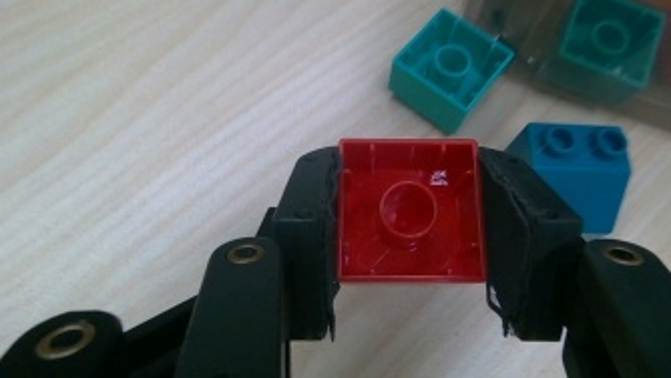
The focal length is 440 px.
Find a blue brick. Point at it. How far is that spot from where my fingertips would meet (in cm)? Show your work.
Where the fingertips would meet: pixel (406, 191), depth ≈ 11.4 cm
Blue brick: pixel (451, 61), depth ≈ 16.1 cm
Forward = object depth - fingertip depth = 16.1 - 11.4 = 4.7 cm
Right of the fingertips ≈ 2.1 cm
Down from the fingertips ≈ -4.5 cm
Straight-line distance = √(forward² + right² + down²) = √(4.7² + 2.1² + (-4.5)²) = 6.8 cm
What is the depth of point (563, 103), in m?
0.176
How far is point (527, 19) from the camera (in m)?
0.150
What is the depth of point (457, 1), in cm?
19.2
